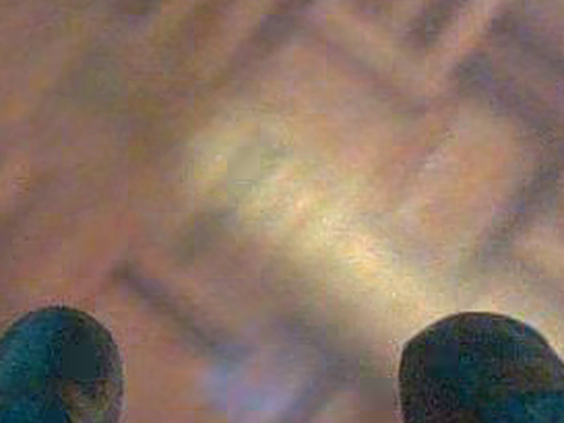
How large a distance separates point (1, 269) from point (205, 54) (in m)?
0.23

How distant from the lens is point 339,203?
0.68 meters

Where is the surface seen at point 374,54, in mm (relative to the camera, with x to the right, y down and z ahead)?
(72, -123, 696)

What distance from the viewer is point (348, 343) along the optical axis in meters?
0.65

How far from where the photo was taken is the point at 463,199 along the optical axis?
682mm

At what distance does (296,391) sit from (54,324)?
1.830 feet

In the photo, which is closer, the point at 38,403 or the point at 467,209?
the point at 38,403

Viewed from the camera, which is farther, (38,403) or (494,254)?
(494,254)

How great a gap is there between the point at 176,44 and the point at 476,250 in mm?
285

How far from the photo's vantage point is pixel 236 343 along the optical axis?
2.080 ft

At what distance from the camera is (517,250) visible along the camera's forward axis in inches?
26.86

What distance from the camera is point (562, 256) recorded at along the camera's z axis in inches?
27.08

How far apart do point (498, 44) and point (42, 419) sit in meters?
0.69

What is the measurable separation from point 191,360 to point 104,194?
0.470ft

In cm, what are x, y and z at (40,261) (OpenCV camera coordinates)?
(-18.5, 3.8, 62.7)

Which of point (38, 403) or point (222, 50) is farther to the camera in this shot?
point (222, 50)

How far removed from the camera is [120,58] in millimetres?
664

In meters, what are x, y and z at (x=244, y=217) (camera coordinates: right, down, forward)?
(-0.030, 0.006, 0.663)

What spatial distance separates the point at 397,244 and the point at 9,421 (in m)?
0.61

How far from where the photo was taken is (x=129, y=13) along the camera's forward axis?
0.67m

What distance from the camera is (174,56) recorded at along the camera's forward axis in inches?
26.33
